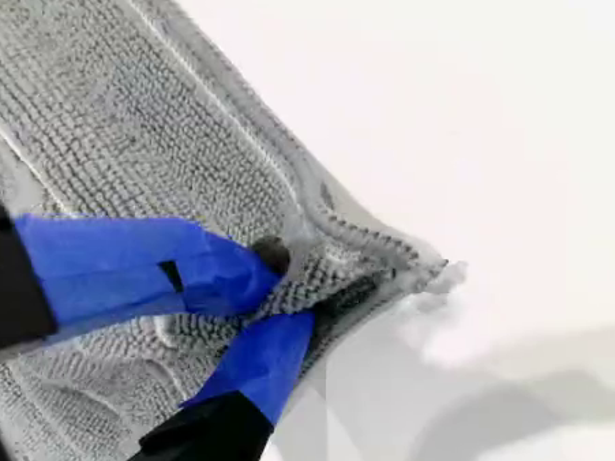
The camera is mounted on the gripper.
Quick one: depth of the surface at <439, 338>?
about 5.1 inches
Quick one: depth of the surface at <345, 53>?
about 5.0 inches
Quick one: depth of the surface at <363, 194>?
about 5.2 inches
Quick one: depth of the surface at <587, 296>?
about 4.5 inches
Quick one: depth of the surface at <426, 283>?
about 5.1 inches
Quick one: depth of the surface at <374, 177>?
about 5.1 inches
